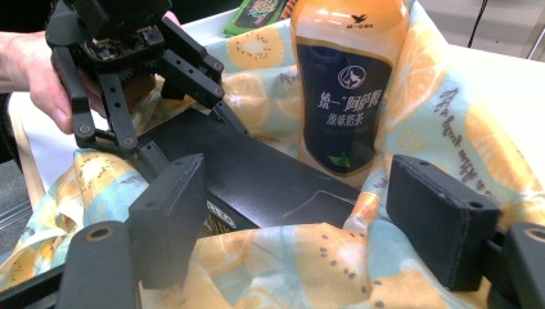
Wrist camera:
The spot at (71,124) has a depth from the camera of 15.5 centimeters.
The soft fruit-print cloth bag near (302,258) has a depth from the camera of 9.1 centimeters.
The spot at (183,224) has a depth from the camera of 7.2 centimeters.
